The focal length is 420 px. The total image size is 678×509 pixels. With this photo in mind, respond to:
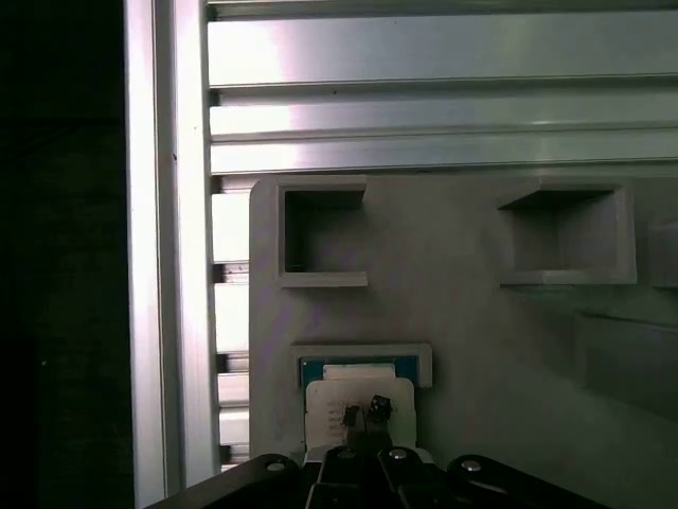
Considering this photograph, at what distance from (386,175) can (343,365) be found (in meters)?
0.086

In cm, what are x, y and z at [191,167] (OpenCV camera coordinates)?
(-6.6, -4.2, 18.9)

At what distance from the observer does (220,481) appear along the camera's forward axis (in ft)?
0.319

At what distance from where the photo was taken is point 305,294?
0.598 feet

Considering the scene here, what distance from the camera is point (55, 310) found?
1012 mm

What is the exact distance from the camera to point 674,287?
17.8 cm

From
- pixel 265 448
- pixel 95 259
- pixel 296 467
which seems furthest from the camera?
pixel 95 259

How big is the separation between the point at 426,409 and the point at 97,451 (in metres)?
1.094

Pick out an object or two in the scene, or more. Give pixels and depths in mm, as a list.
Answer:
- cpu [329,398]: 164 mm

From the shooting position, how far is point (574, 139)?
7.60 inches

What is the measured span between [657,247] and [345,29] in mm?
170

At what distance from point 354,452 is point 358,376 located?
0.165ft

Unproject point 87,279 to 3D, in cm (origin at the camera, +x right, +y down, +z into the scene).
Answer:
(-61.0, 4.7, 101.4)

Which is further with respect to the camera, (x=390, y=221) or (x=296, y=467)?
(x=390, y=221)

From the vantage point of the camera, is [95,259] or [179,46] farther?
[95,259]

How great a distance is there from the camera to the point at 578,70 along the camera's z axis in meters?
0.193

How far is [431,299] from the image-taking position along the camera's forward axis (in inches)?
7.18

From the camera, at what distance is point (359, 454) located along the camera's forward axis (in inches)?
4.51
